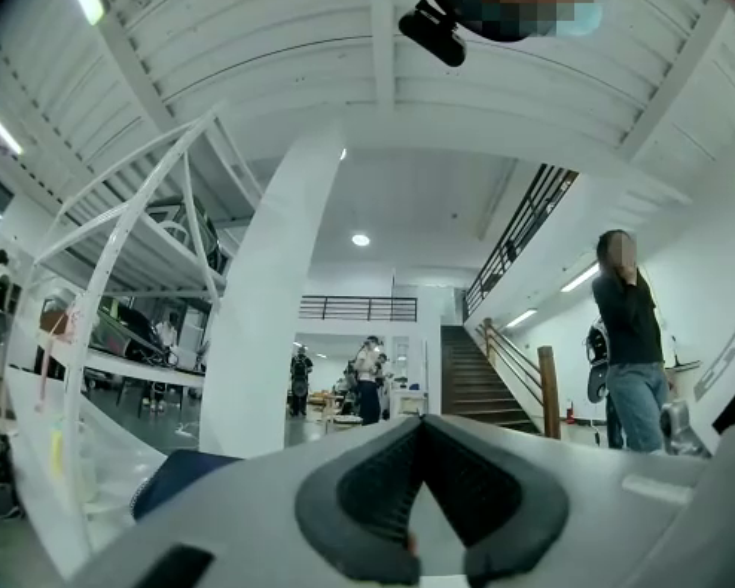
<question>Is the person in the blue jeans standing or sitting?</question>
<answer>The person in the blue jeans is standing.</answer>
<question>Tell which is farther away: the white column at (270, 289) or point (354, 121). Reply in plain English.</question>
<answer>It would be point (354, 121).</answer>
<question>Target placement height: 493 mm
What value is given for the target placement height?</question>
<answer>The target placement height is given as 493 mm.</answer>
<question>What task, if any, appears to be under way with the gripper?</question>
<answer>No specific task is evident, as the gripper does not appear to be handling any clear object.</answer>
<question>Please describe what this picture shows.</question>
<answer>The picture is a wide-angle view of a white, high-ceilinged indoor workspace with a staircase, a metal shelving frame and several people, with black gripper jaws in the foreground.</answer>
